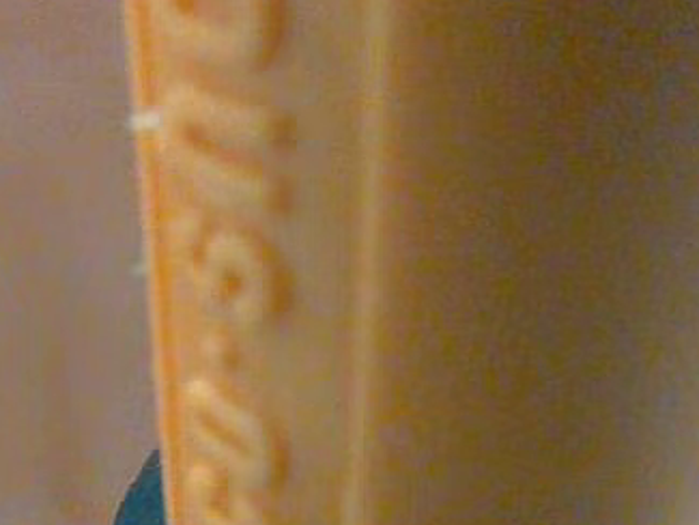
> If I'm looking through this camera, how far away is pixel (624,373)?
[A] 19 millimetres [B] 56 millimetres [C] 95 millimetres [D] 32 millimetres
B
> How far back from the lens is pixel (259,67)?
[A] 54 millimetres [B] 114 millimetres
A
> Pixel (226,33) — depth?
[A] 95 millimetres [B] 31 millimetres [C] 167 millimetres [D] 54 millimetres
D
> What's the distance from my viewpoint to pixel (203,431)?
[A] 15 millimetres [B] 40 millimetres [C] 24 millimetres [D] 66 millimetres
D
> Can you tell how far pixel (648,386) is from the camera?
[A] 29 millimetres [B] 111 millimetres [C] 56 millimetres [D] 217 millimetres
C
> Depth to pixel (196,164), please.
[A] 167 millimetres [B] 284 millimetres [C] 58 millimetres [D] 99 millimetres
C
